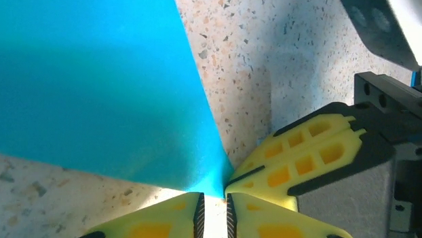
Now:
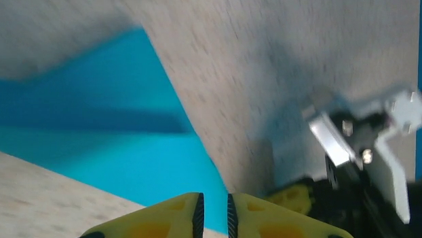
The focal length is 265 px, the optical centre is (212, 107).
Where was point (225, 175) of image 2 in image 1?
[212, 100]
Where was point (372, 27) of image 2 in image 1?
out of view
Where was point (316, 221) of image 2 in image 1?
on the gripper
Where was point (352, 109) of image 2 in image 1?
moved
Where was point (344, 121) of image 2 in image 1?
moved
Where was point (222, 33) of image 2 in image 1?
out of view
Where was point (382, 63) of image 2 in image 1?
out of view
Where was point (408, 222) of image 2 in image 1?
out of view
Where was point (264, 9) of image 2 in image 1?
out of view
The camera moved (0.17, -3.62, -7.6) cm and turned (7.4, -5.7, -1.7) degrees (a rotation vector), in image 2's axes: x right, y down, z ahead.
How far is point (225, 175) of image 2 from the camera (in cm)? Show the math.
Same point in image 1: (212, 100)
Lens distortion: small
Corrected for the turn = (212, 100) rotated by (-7.4, 5.7, 1.7) degrees = (238, 135)
Disparity in y = 135 − 175 = -40 px
Pixels from centre = 135 − 107 = 28 px
Depth = (focal length × move down − pixels from centre × move ahead) ÷ disparity = (265 × (-3.62) − 28 × (-7.6)) ÷ (-40) = (-959.3 − (-212.8)) ÷ (-40) = -746.5 ÷ (-40) = 18.7 cm
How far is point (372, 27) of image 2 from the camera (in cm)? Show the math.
Same point in image 1: out of view, so can't triangulate
Depth ≈ 32.5 cm
